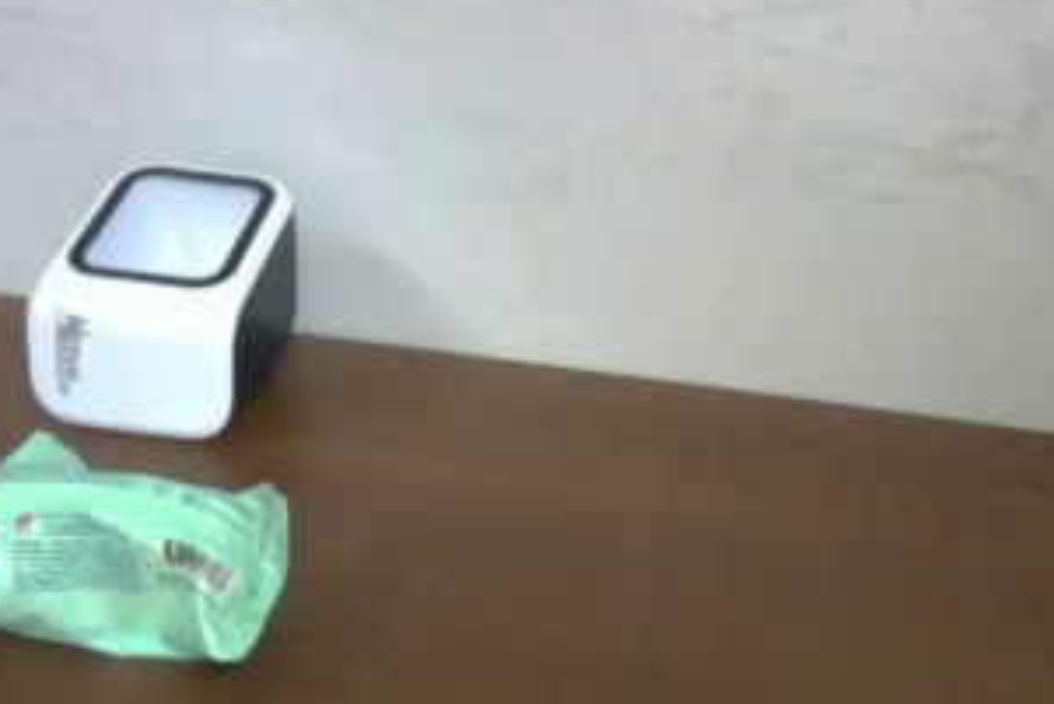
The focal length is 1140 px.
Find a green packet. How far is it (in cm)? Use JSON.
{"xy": [113, 562], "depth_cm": 35.3}
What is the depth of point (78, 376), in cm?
49.4
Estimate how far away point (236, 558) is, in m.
0.359
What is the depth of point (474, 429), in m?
0.549
